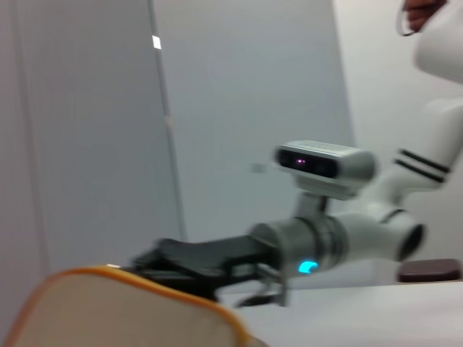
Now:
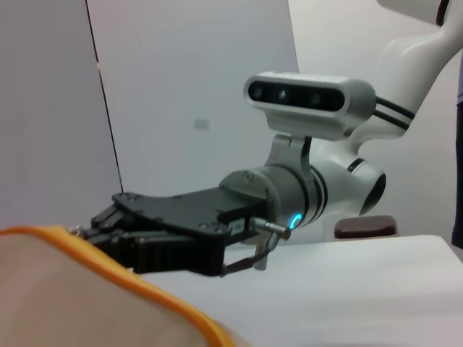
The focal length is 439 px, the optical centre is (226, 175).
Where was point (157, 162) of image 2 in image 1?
[215, 203]
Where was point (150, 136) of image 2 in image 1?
[209, 180]
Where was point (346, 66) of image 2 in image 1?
[404, 107]
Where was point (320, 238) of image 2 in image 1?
[373, 281]
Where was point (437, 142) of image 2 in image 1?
out of view
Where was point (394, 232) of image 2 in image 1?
[458, 277]
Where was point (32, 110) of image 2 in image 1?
[108, 159]
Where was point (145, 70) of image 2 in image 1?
[205, 120]
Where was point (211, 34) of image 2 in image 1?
[266, 87]
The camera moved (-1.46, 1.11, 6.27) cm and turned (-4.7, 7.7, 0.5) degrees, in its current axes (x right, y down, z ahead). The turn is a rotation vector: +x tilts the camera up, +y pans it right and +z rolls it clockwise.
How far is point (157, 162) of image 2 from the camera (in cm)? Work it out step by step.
Match in image 1: (215, 203)
Lens distortion: small
Without the rotation = (215, 203) rotated by (4.7, -7.7, -0.5) degrees = (156, 167)
Parallax in y = 167 - 162 = 5 px, too small to triangulate
Depth ≈ 93.1 cm
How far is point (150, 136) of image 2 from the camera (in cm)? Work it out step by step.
Match in image 1: (209, 180)
Lens distortion: small
Without the rotation = (209, 180) rotated by (4.7, -7.7, -0.5) degrees = (149, 144)
Parallax in y = 144 - 136 = 8 px, too small to triangulate
Depth ≈ 92.9 cm
